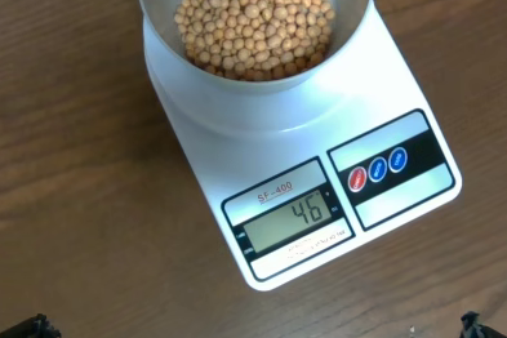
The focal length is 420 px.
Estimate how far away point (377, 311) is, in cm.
26.8
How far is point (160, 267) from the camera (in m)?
0.270
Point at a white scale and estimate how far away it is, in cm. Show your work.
Location: (323, 161)
Edge pixels: (189, 163), (404, 63)
Size in the image = sqrt((404 - 189)^2 + (163 - 63)^2) = 237 px
Physical size: about 15.0 cm
Distance from the camera = focal length * physical size / size in the image = 420 * 15.0 / 237 = 26.6 cm
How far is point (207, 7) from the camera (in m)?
0.240
